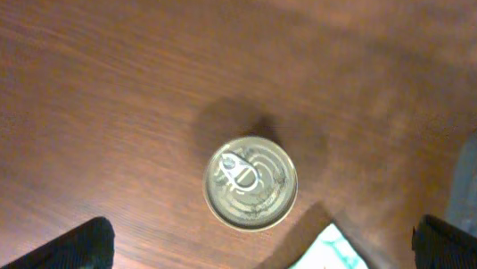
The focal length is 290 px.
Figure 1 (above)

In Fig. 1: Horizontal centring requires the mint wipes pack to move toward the left.
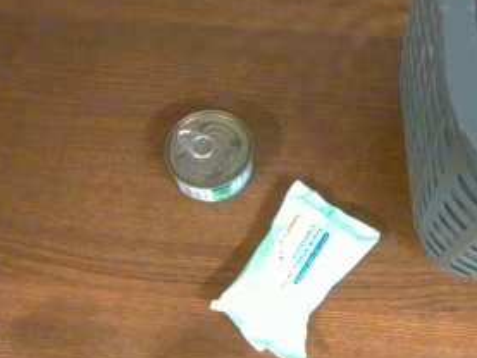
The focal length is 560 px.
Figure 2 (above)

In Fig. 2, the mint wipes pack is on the right.
